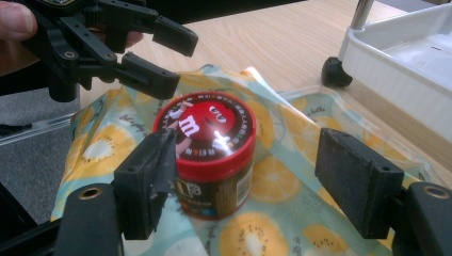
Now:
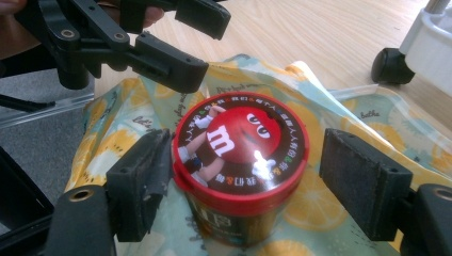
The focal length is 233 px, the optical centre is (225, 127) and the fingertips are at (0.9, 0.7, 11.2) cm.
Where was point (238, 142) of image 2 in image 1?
[202, 126]
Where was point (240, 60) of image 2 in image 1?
[206, 68]
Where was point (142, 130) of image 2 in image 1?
[127, 125]
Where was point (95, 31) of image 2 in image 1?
[89, 52]
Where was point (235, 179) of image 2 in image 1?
[199, 151]
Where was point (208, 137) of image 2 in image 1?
[179, 124]
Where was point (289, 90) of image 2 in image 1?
[243, 89]
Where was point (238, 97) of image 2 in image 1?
[203, 95]
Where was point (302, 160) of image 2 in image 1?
[250, 136]
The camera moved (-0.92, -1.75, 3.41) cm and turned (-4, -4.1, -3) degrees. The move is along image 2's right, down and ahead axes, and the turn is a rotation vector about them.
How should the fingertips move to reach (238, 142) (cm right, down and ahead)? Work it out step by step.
In image 1: (202, 126)
Lens distortion: small
Without the rotation = (202, 126) rotated by (4, 4.1, 3) degrees = (219, 109)
Parallax in y = 109 − 142 = -33 px
Pixels from centre = 109 − 127 = -18 px
Depth = (focal length × move down − pixels from centre × move ahead) ÷ parallax = (233 × (-1.75) − (-18) × 3.41) ÷ (-33) = (-407.75 − (-61.38)) ÷ (-33) = -346.37 ÷ (-33) = 10.5 cm
Right of the camera = (x − centre x) × depth ÷ focal length = (238 − 225) × 10.5 ÷ 233 = 0.6 cm
Down from the camera = (y − centre y) × depth ÷ focal length = (142 − 127) × 10.5 ÷ 233 = 0.7 cm
Offset = (right, down, depth) − fingertips = (0.6, 0.7, 10.5) − (0.9, 0.7, 11.2) = (-0.3, 0.0, -0.7) cm
Would closing now pinch that exact spot? yes
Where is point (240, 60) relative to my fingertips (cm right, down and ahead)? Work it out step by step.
In image 1: (206, 68)
Lens distortion: small
Without the rotation = (206, 68) rotated by (4, 4.1, 3) degrees = (226, 50)
Parallax in x = 226 − 240 = -14 px
Pixels from centre = 226 − 225 = 1 px
Depth = (focal length × move right − pixels from centre × move ahead) ÷ parallax = (233 × (-0.92) − 1 × 3.41) ÷ (-14) = (-214.36 − 3.41) ÷ (-14) = -217.77 ÷ (-14) = 15.6 cm
Right of the camera = (x − centre x) × depth ÷ focal length = (240 − 225) × 15.6 ÷ 233 = 1.0 cm
Down from the camera = (y − centre y) × depth ÷ focal length = (60 − 127) × 15.6 ÷ 233 = -4.5 cm
Offset = (right, down, depth) − fingertips = (1.0, -4.5, 15.6) − (0.9, 0.7, 11.2) = (0.1, -5.2, 4.4) cm
Would closing now pinch that exact spot? no
